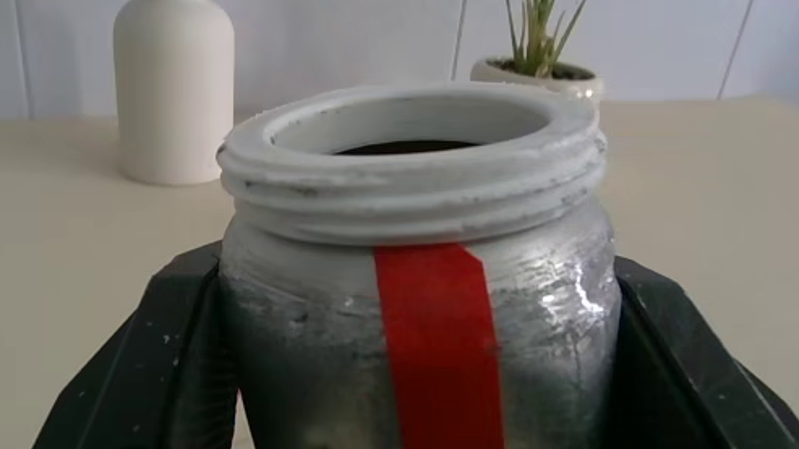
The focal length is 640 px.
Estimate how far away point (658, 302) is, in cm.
7.1
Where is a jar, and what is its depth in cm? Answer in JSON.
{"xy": [418, 316], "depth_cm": 6.1}
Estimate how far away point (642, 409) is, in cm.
6.7
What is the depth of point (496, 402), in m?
0.062
